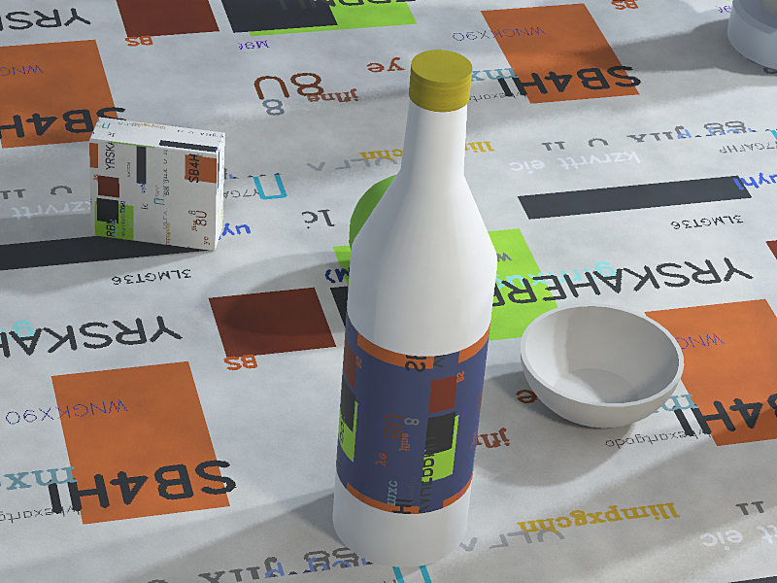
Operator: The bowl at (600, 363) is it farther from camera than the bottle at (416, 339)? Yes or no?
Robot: Yes
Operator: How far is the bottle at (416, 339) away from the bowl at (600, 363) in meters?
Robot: Approximately 0.27 m
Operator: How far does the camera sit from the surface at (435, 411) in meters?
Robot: Approximately 1.21 m
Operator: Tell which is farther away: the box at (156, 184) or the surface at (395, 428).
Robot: The box at (156, 184)
